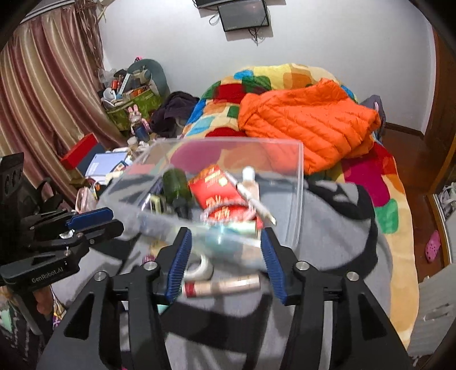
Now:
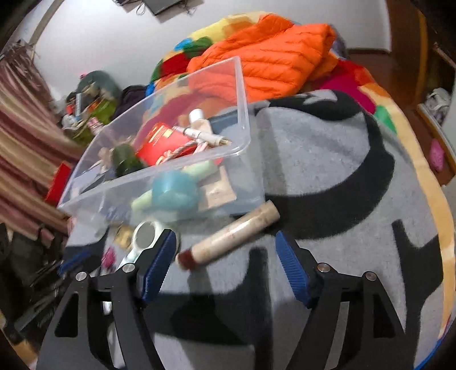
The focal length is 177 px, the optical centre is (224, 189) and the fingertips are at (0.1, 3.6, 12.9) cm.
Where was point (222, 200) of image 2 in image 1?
[252, 256]
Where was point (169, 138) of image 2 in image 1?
[223, 186]
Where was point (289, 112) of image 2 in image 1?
[320, 203]
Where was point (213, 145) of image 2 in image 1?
[260, 215]
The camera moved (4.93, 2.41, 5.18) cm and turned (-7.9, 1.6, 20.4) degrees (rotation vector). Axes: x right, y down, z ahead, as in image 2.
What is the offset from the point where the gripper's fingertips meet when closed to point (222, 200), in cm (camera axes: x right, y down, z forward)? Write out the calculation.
Match in image 1: (252, 256)
Lens distortion: too large to triangulate
Depth ≈ 12.0 cm
Right of the camera = (x - centre x) · depth / focal length = (222 - 224) · 12.0 / 177 = -0.1 cm
Down from the camera = (y - centre y) · depth / focal length = (200 - 189) · 12.0 / 177 = 0.7 cm
Offset = (right, down, depth) - fingertips = (-0.1, 0.7, 12.0) - (0.1, 3.6, 12.9) = (-0.2, -2.9, -0.9) cm
Between the fingers? no
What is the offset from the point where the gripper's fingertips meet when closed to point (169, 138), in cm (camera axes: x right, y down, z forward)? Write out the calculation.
Match in image 1: (223, 186)
Lens distortion: too large to triangulate
Depth ≈ 19.6 cm
Right of the camera ≈ -6.6 cm
Down from the camera ≈ -6.1 cm
Offset = (right, down, depth) - fingertips = (-6.6, -6.1, 19.6) - (0.1, 3.6, 12.9) = (-6.7, -9.7, 6.7) cm
Between the fingers? no
